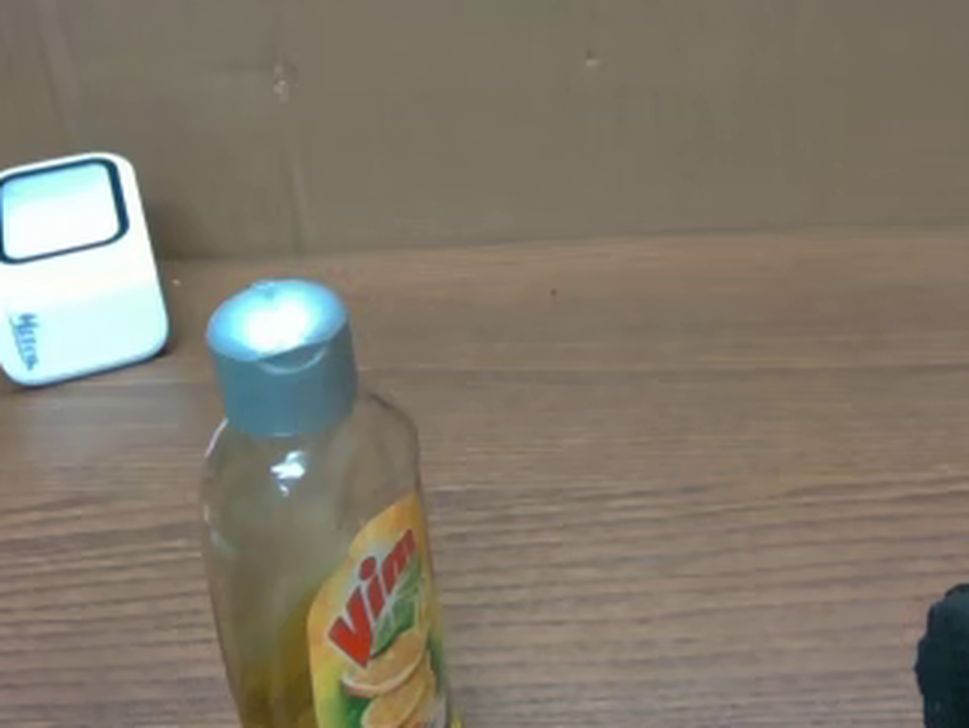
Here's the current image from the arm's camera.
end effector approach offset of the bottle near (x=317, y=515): 107 millimeters
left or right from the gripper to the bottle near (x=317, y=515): Left
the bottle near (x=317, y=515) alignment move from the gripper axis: 33 millimeters left, then 72 millimeters down
